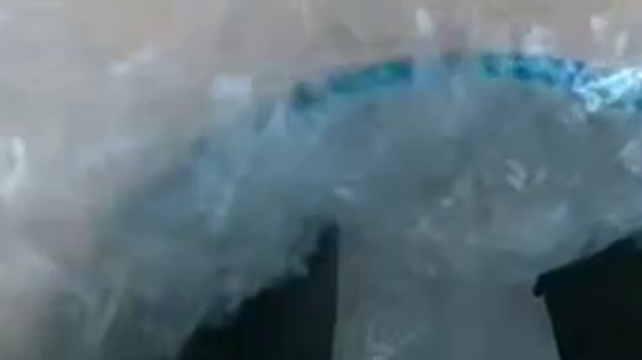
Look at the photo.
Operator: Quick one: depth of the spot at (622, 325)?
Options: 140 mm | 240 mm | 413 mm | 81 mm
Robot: 81 mm
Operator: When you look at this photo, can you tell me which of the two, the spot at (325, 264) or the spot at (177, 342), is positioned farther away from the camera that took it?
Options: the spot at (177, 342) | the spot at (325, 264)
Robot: the spot at (325, 264)
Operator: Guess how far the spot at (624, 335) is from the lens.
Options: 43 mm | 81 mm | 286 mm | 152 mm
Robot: 81 mm
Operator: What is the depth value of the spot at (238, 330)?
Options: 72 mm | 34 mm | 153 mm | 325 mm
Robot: 72 mm
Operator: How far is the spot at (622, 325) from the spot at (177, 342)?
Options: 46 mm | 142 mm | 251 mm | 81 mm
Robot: 46 mm
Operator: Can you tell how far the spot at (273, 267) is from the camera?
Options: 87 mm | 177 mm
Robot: 87 mm
